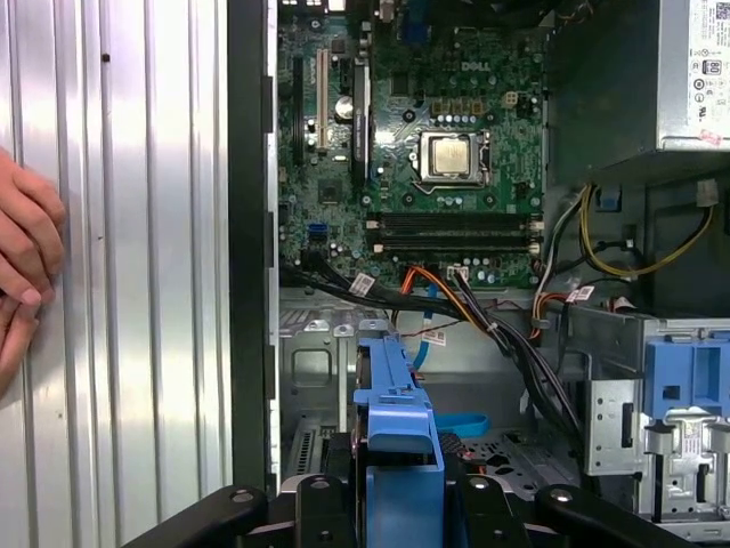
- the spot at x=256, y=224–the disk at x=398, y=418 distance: 6.3 inches.
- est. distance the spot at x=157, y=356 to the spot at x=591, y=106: 17.1 inches.
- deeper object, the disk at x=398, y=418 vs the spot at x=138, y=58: The spot at x=138, y=58.
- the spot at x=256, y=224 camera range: 9.9 inches.
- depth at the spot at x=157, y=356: 16.8 inches.
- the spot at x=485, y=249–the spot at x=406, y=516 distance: 12.8 inches.
